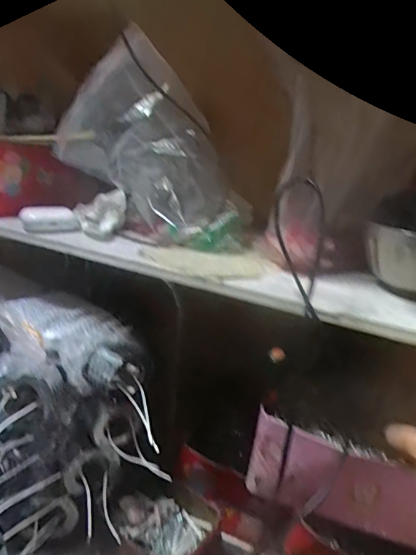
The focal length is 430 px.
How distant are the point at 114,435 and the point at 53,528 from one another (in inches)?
4.29

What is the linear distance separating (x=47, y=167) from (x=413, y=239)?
470 millimetres

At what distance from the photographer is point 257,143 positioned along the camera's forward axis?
772 millimetres

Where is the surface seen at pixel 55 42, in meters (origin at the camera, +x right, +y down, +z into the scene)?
(-0.252, -0.388, 0.714)

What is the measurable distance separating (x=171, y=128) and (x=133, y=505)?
1.322 feet

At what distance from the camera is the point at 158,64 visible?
435 millimetres

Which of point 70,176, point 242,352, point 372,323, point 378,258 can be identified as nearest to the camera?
point 372,323

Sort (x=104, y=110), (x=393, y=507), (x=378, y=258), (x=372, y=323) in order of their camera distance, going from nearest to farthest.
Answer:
(x=372, y=323) → (x=378, y=258) → (x=393, y=507) → (x=104, y=110)

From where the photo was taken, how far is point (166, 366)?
18.81 inches

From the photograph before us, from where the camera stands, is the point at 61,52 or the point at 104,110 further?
the point at 61,52

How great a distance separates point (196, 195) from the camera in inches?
18.44

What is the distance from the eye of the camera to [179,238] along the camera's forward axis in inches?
18.43

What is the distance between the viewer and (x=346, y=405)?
457 millimetres

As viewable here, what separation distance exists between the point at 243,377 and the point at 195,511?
6.80 inches

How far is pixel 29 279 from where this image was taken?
66.4 cm

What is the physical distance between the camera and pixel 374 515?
41.8cm

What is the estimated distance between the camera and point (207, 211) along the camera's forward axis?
457 millimetres

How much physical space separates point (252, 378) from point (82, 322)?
0.818ft

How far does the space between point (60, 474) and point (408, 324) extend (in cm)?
34.9

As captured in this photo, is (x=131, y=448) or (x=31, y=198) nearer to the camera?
(x=131, y=448)

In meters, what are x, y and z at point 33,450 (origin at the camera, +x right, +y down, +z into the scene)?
(-0.172, 0.171, 0.426)

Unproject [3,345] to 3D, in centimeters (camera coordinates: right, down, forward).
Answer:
(-18.9, 6.3, 39.7)
